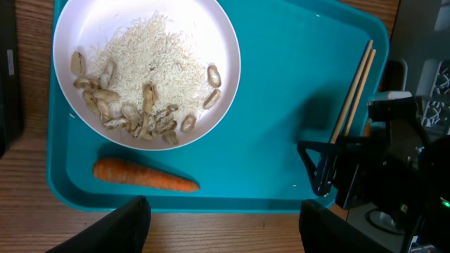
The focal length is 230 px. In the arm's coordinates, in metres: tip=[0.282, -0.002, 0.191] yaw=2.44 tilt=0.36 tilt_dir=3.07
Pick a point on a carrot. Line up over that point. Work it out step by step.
Carrot: at (116, 171)
Spot straight below the gripper: (178, 117)
Offset right in the image ≈ -0.071 m
Offset up in the image ≈ -0.052 m
Image right, in the arm's axes = (cos(yaw), sin(yaw)) = (cos(2.44), sin(2.44)) = (-0.764, 0.645)
Image up, in the arm's axes = (-sin(yaw), cos(yaw)) = (-0.645, -0.764)
Move = offset right · image right + offset up · image up = -0.071 · (-0.764, 0.645) + (-0.052) · (-0.645, -0.764) = (0.088, -0.006) m
New position = tip + move = (0.282, -0.002) + (0.088, -0.006) = (0.370, -0.008) m
Distance to move = √(0.088² + (-0.006)²) = 0.088 m
Lined up to begin with (within 0.02 m)? 0.088 ≥ 0.02, so no
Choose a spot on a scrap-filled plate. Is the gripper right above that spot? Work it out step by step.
Scrap-filled plate: at (162, 38)
Spot straight below the gripper: (178, 117)
Offset right in the image ≈ -0.014 m
Offset up in the image ≈ 0.088 m
Image right, in the arm's axes = (cos(yaw), sin(yaw)) = (cos(2.44), sin(2.44)) = (-0.764, 0.645)
Image up, in the arm's axes = (-sin(yaw), cos(yaw)) = (-0.645, -0.764)
Move = offset right · image right + offset up · image up = -0.014 · (-0.764, 0.645) + 0.088 · (-0.645, -0.764) = (-0.046, -0.076) m
New position = tip + move = (0.282, -0.002) + (-0.046, -0.076) = (0.236, -0.078) m
Distance to move = √((-0.046)² + (-0.076)²) = 0.089 m
Lined up (within 0.02 m)? 0.089 ≥ 0.02, so no
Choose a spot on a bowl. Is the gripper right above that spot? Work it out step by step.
Bowl: at (91, 18)
Spot straight below the gripper: (178, 117)
Offset right in the image ≈ -0.080 m
Offset up in the image ≈ 0.104 m
Image right, in the arm's axes = (cos(yaw), sin(yaw)) = (cos(2.44), sin(2.44)) = (-0.764, 0.645)
Image up, in the arm's axes = (-sin(yaw), cos(yaw)) = (-0.645, -0.764)
Move = offset right · image right + offset up · image up = -0.080 · (-0.764, 0.645) + 0.104 · (-0.645, -0.764) = (-0.006, -0.131) m
New position = tip + move = (0.282, -0.002) + (-0.006, -0.131) = (0.276, -0.133) m
Distance to move = √((-0.006)² + (-0.131)²) = 0.131 m
Lined up (within 0.02 m)? 0.131 ≥ 0.02, so no
